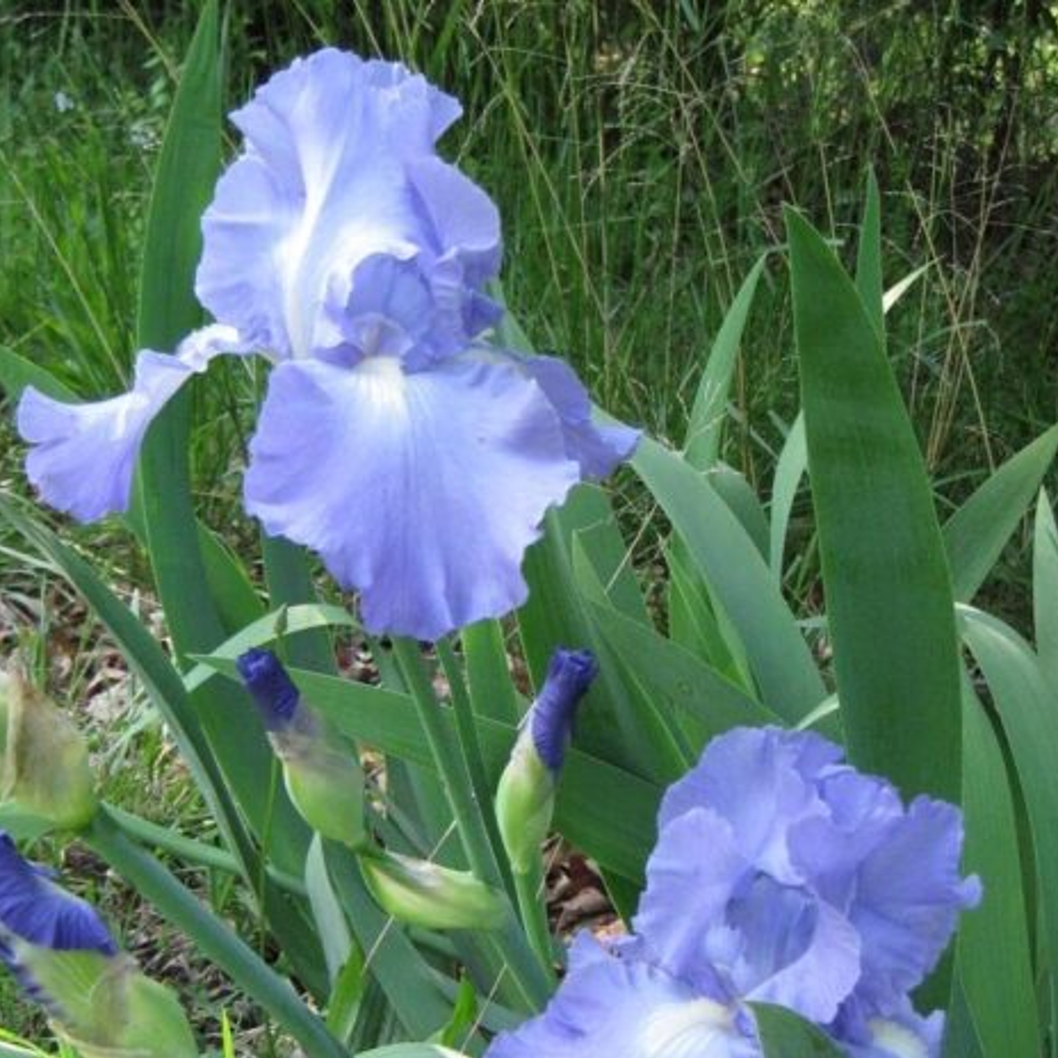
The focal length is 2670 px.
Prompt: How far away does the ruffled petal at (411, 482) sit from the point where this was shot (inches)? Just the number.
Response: 21.5

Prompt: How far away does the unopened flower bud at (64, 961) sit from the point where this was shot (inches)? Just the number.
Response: 21.4

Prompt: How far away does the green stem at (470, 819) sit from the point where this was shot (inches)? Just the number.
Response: 24.9

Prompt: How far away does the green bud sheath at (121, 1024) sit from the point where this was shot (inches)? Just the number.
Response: 21.6

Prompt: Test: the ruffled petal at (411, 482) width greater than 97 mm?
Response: No.

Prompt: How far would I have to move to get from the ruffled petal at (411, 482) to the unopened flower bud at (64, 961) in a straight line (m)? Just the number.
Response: 0.121

